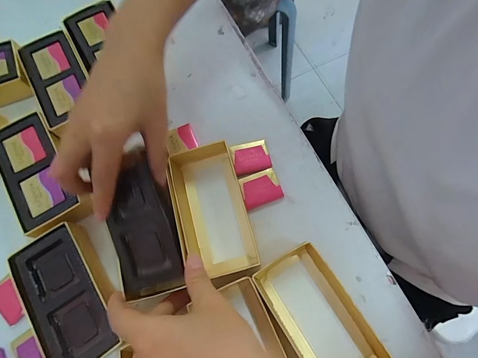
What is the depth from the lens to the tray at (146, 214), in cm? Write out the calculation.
Edges: (124, 155), (159, 294)
Real size across the view ≈ 11.9 cm
Size in pixels = √((159 - 124)² + (294 - 155)²) = 143 px
Focal length ≈ 290 px
Distance from the camera = focal length · real size / size in pixels = 290 · 11.9 / 143 = 24.1 cm
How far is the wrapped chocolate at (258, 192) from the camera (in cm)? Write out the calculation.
Edges: (242, 196), (279, 182)
Real size across the view ≈ 3.8 cm
Size in pixels = √((279 - 242)² + (196 - 182)²) = 40 px
Distance from the camera = focal length · real size / size in pixels = 290 · 3.8 / 40 = 27.6 cm
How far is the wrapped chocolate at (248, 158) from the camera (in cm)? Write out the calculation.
Edges: (233, 164), (269, 155)
Real size across the view ≈ 3.8 cm
Size in pixels = √((269 - 233)² + (164 - 155)²) = 37 px
Distance from the camera = focal length · real size / size in pixels = 290 · 3.8 / 37 = 29.8 cm
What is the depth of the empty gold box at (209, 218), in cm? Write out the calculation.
Edges: (193, 148), (230, 274)
Real size across the view ≈ 11.9 cm
Size in pixels = √((230 - 193)² + (274 - 148)²) = 131 px
Distance from the camera = focal length · real size / size in pixels = 290 · 11.9 / 131 = 26.3 cm
